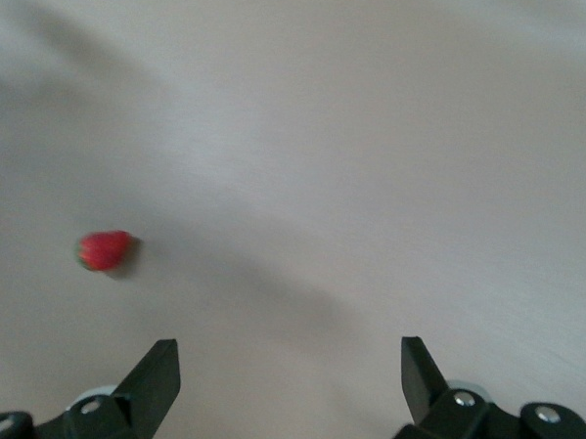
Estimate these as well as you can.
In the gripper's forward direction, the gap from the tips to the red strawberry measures 13.0 cm.
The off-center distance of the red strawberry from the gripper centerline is 15.4 cm left.
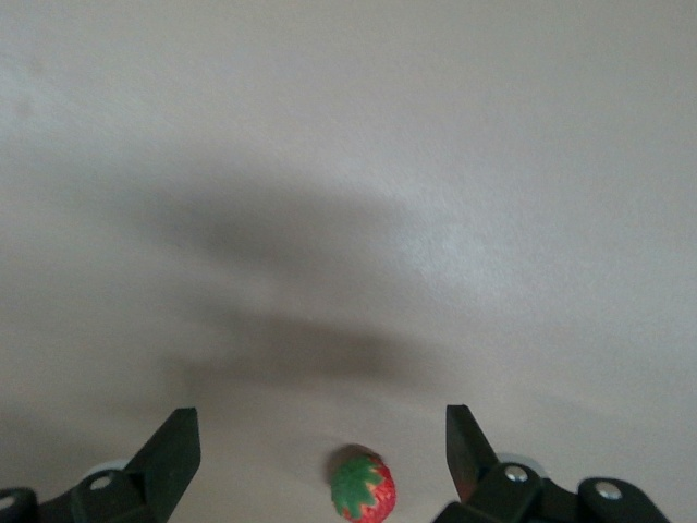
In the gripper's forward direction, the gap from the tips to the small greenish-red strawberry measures 2.3 cm.
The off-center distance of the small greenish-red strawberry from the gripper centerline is 1.7 cm right.
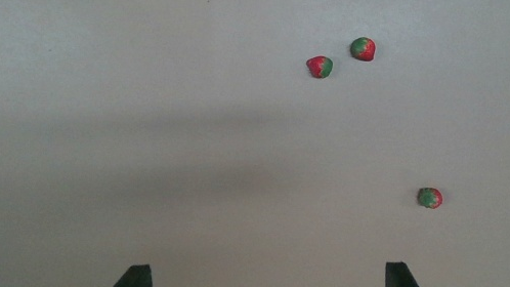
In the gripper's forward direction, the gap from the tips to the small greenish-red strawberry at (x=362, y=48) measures 40.9 cm.
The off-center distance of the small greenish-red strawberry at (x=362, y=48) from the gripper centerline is 10.8 cm right.
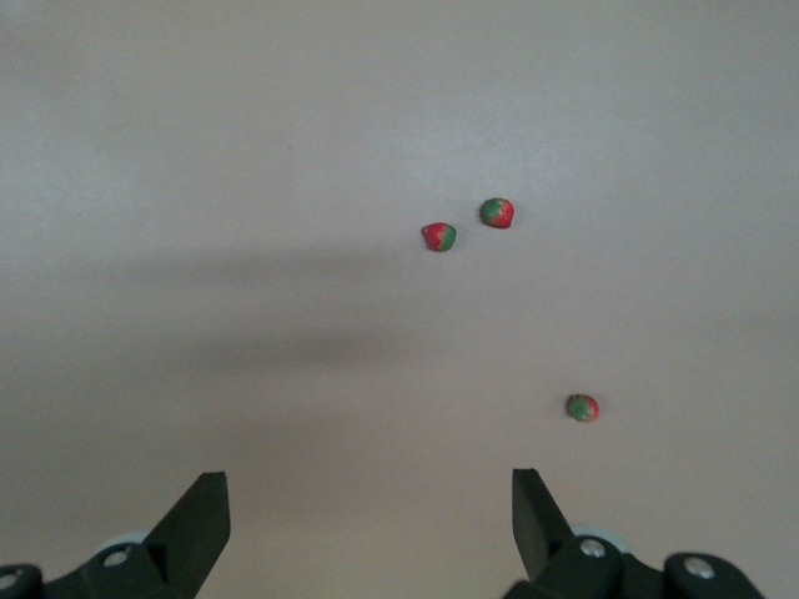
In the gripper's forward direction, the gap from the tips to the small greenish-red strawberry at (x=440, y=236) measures 36.0 cm.
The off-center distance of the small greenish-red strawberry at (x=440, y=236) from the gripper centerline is 5.4 cm right.
